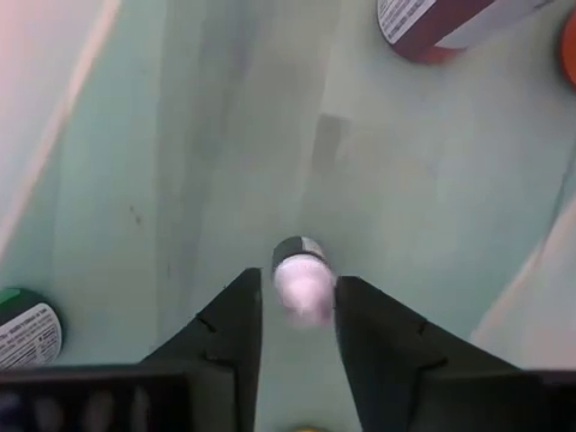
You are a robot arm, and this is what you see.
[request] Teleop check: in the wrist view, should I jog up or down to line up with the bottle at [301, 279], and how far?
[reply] up: 0.3 inches
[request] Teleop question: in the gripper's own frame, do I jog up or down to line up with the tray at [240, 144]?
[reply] up
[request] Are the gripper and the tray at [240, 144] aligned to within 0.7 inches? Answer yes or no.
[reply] no
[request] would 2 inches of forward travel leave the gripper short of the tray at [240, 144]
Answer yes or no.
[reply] no
